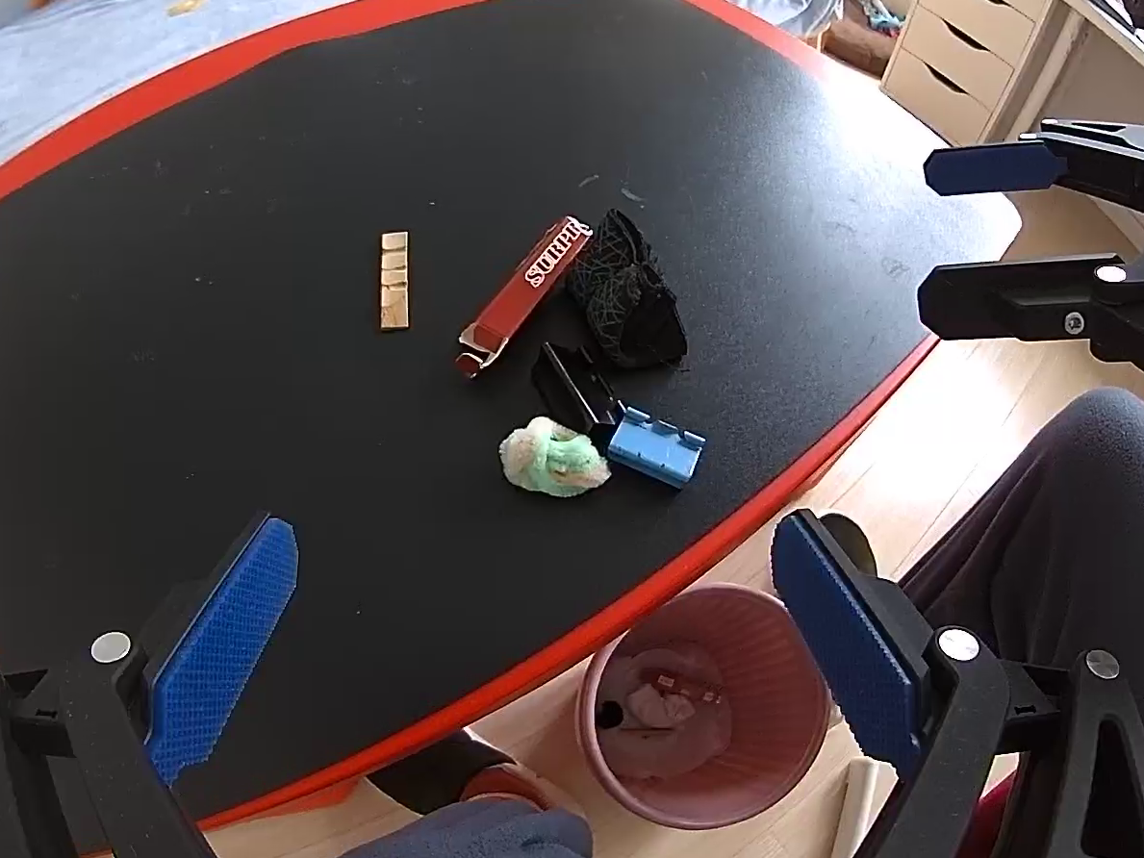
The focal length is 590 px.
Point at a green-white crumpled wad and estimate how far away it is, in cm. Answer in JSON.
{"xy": [554, 459], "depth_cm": 20.3}
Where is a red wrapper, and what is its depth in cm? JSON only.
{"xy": [521, 296], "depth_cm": 24.5}
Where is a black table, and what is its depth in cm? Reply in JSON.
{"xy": [238, 246], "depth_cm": 27.7}
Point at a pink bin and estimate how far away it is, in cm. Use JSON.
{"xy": [704, 708], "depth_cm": 53.1}
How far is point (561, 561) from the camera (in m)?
0.198
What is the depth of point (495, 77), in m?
0.374
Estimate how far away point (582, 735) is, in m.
0.375
